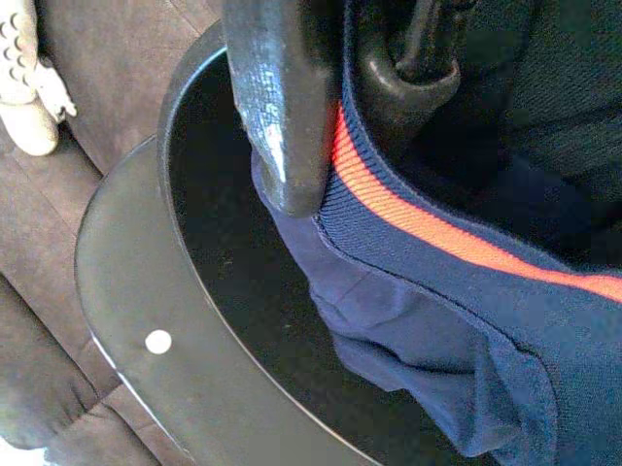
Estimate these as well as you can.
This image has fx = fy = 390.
Input: From where the camera stands, is the point at (441, 63) or the point at (206, 330) closer? Tell me briefly.
Output: It looks like the point at (441, 63) is nearer.
Input: Give me the direct distance from the point at (406, 85) to the point at (347, 120). Report lengths in centimeters. Round it. Tell me briefly.
Output: roughly 1 cm
Input: Need to know the nearer one: the point at (188, 438) or the point at (347, 120). Tell me briefly.
Output: The point at (347, 120), by the look of it.
